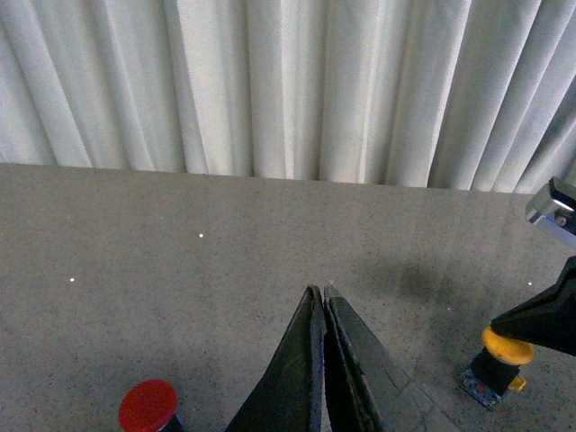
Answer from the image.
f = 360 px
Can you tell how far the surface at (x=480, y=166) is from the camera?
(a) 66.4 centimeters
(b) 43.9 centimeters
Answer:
(a)
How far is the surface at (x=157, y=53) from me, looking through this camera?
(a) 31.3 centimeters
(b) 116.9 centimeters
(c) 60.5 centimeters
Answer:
(c)
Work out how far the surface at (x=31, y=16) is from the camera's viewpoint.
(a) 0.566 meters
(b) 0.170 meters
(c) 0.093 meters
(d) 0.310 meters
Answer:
(a)
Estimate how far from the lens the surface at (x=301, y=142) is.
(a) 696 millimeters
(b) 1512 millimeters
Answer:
(a)
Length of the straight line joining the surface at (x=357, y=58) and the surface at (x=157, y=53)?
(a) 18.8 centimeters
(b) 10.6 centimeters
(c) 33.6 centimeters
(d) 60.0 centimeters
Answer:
(c)
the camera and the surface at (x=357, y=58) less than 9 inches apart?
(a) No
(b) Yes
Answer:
(a)
